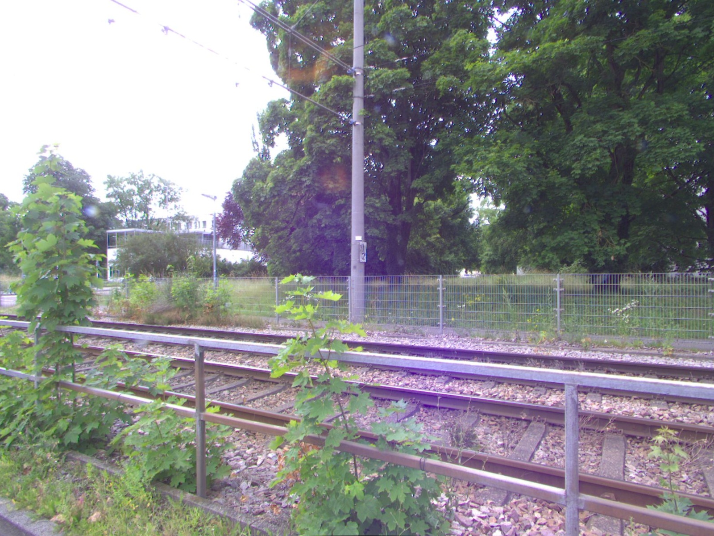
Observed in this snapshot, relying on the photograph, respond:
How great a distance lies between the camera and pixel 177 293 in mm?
13691

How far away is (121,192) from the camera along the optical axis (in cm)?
7108

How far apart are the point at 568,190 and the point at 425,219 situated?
1423cm

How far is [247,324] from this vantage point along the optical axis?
12732 mm

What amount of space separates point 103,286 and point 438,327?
10109 mm

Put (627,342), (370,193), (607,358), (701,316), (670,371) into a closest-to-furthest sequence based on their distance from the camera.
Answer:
(670,371) → (607,358) → (627,342) → (701,316) → (370,193)

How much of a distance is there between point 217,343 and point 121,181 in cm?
7458

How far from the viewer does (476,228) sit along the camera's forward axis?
50.2 metres

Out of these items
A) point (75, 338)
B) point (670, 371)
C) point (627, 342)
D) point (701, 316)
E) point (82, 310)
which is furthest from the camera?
point (701, 316)

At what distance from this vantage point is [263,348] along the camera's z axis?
31.4 feet

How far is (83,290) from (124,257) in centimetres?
2562

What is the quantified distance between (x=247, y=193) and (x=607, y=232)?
12.1 m

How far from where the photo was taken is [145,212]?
257ft

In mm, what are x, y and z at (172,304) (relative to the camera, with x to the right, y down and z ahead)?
(-6091, 1164, 14521)

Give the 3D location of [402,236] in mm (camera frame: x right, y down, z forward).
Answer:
(2162, -1460, 20792)

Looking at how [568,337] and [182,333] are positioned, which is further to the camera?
[182,333]

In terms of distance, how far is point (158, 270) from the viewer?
26.6m

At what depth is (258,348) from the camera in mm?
8460

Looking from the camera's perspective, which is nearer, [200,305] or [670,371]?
[670,371]

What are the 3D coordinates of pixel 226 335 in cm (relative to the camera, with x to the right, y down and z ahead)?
(-332, 165, 1117)

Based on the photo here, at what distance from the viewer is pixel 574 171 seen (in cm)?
1165

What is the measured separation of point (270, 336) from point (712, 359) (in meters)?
8.59
